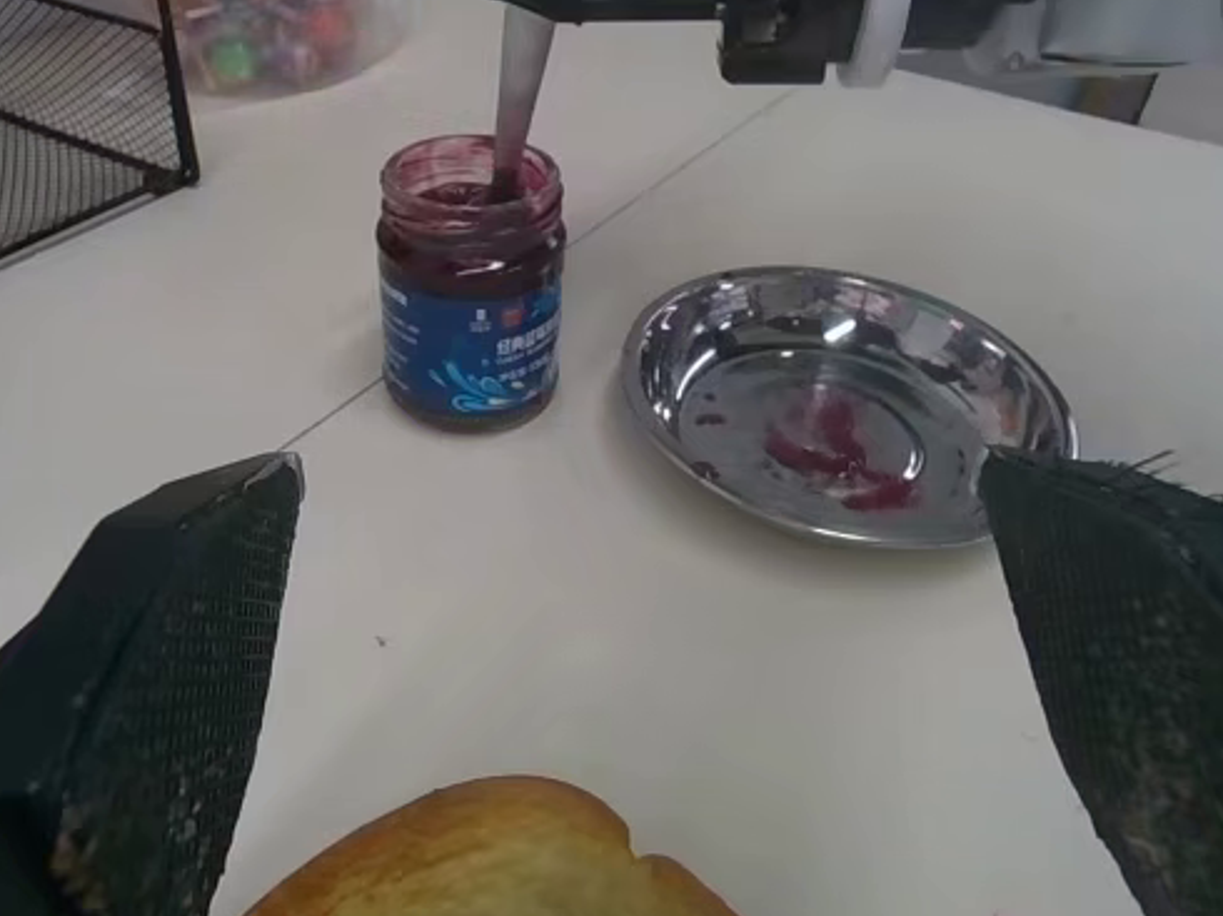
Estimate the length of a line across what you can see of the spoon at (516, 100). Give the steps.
True span ≈ 5.0 cm
Edge pixels: (503, 182), (531, 13)
Span in the image = √((531 - 503)² + (182 - 13)²) = 171 px
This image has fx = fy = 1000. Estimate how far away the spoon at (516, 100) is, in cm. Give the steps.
Distance from the camera = focal length × true span / span in the image = 1000 × 5.0 / 171 = 29.2 cm
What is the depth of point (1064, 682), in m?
0.09
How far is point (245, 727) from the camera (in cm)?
8.4
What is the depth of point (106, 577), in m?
0.07
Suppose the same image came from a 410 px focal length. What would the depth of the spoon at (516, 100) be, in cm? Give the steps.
Distance from the camera = focal length × true span / span in the image = 410 × 5.0 / 171 = 12.0 cm
